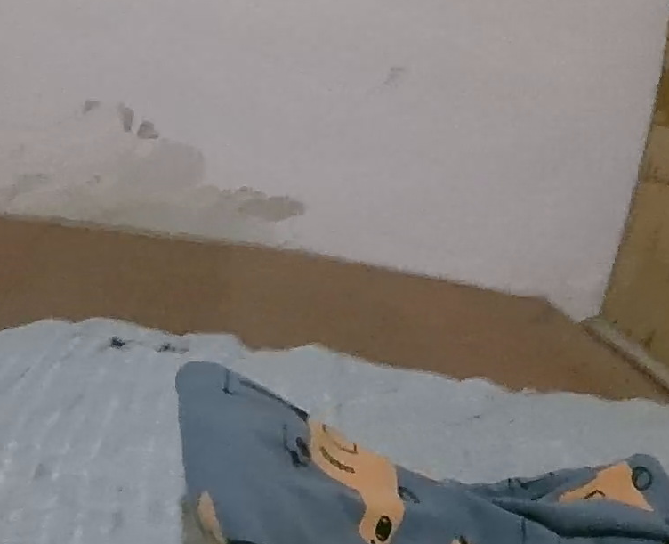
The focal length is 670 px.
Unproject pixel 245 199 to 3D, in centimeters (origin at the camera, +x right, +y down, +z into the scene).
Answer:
(-18.4, -15.4, 137.7)

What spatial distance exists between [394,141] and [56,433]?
109.2cm

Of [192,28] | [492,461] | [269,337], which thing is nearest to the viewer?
[492,461]

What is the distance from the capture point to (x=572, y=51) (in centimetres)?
137.0

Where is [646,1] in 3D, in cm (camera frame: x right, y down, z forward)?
(74.0, -68.0, 135.7)

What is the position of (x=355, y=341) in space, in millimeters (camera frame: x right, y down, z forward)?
(28, 91, 867)

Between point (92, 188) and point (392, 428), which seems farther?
point (92, 188)

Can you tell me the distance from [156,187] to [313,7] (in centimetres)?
50.3

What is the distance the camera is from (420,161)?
1.399 meters

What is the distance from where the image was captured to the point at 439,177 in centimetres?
140.9

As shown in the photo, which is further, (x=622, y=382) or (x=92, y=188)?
(x=92, y=188)

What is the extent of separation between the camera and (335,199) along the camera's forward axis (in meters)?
1.397

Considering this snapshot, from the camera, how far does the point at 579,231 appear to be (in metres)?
1.458

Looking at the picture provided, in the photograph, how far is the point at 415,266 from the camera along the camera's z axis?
144.3cm

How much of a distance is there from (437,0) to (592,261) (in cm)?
68.4

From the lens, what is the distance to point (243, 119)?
52.73 inches

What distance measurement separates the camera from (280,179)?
137.5cm

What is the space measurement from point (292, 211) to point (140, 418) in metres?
0.970

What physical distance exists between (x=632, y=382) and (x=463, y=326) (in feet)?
0.973

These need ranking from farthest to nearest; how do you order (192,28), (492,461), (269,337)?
(192,28) > (269,337) > (492,461)

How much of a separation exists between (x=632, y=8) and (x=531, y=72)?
331mm

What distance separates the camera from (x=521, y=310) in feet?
4.270
